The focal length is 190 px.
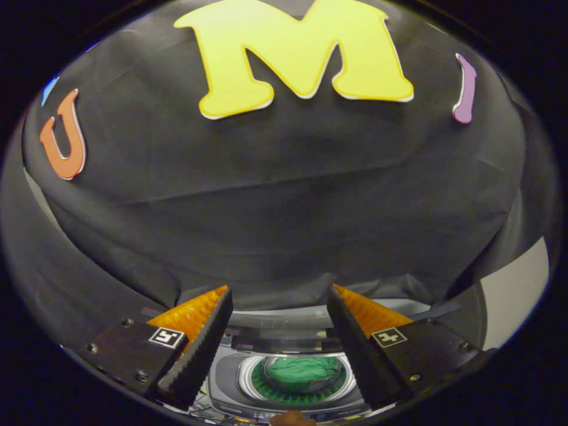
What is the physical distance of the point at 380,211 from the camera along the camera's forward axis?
471 millimetres

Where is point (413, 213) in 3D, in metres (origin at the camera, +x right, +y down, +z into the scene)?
(0.397, 0.000, 0.485)

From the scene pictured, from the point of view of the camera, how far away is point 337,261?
627mm

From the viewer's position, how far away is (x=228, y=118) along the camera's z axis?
0.890ft

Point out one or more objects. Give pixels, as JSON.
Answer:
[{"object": "green cloth", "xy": [303, 371]}, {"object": "drum", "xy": [254, 387]}, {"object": "small top-loading washer", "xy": [230, 378]}]

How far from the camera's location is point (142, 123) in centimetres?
24.9

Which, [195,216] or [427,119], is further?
[195,216]

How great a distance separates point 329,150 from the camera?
0.329 meters

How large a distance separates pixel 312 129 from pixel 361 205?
251 mm

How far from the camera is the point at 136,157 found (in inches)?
11.96

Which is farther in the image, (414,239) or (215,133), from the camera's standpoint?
(414,239)

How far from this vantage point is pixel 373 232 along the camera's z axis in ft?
1.768

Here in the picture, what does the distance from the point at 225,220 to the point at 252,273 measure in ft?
1.012

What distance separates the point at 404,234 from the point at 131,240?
0.977m

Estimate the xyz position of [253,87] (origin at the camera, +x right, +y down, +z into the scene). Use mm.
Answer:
(-46, -221, 227)

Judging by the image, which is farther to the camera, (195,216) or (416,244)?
(416,244)

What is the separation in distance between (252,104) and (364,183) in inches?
11.59

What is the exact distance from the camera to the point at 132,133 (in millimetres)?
259
